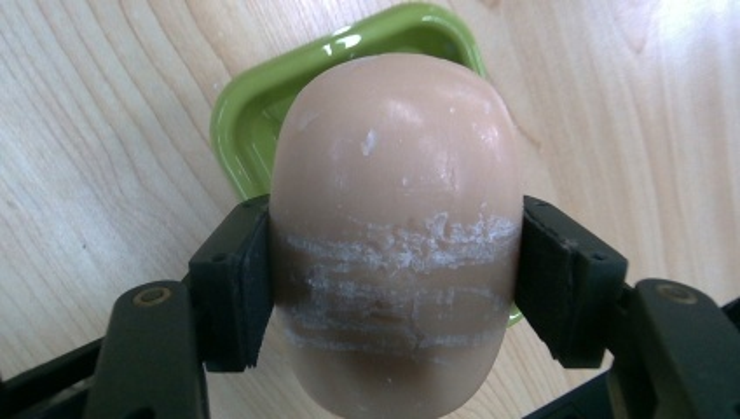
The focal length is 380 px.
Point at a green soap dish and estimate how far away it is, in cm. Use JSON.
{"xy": [417, 28], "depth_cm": 11.4}
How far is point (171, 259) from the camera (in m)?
0.16
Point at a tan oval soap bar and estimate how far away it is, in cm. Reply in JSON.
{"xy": [397, 196], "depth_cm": 6.8}
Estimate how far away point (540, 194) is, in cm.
18.8
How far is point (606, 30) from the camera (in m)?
0.17
